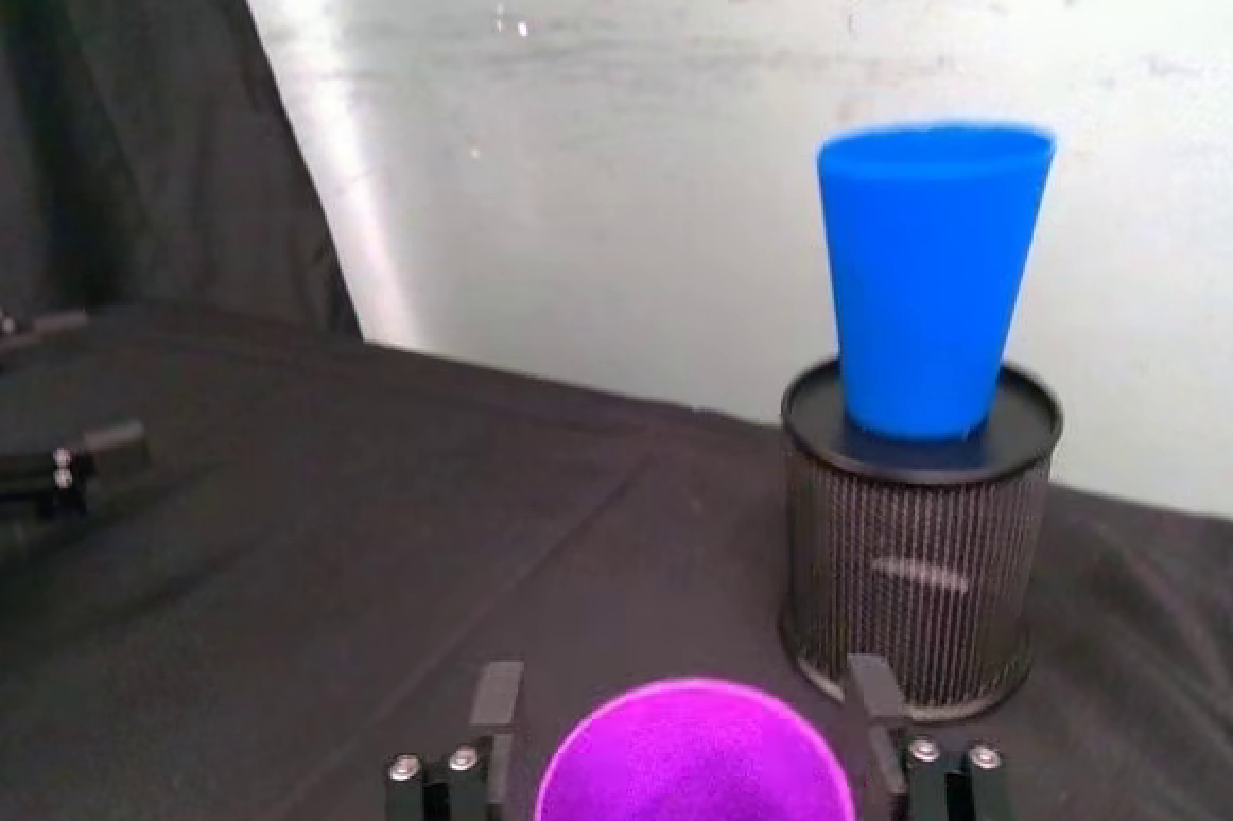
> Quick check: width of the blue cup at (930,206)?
50 mm.
